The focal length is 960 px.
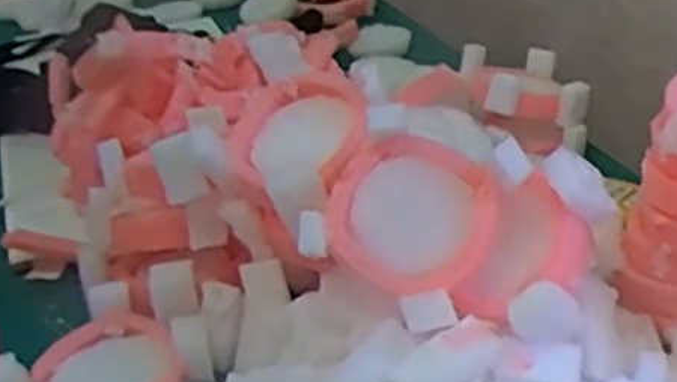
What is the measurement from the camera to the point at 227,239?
2.351 feet

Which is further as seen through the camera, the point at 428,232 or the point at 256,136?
the point at 256,136

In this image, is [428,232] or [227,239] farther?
[227,239]

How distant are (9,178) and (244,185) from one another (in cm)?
45.4

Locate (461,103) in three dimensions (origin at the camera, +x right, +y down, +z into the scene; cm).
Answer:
(12.6, -9.0, 98.3)

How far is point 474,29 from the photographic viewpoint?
1.701 metres

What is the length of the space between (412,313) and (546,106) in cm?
44.5

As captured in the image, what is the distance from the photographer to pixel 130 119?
86.5cm

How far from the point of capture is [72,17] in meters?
1.414

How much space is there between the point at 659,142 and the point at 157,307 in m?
0.373

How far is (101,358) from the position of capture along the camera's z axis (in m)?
0.696

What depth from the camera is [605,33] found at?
120.8 centimetres

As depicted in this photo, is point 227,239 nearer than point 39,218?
Yes

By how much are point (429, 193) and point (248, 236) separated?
16.6cm

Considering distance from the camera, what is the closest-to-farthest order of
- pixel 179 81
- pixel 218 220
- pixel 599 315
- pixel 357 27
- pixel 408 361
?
pixel 408 361 → pixel 599 315 → pixel 218 220 → pixel 179 81 → pixel 357 27

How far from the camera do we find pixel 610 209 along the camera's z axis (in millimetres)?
577

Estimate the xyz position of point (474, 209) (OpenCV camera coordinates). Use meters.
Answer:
(0.081, 0.011, 0.568)

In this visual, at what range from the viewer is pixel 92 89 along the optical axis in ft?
2.904

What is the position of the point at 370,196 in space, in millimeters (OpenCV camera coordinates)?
(20, 3, 594)

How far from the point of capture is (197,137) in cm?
64.8

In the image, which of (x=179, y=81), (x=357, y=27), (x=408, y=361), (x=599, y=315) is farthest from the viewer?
(x=357, y=27)

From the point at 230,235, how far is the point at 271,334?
9.2 cm

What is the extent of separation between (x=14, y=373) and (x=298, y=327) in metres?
0.189
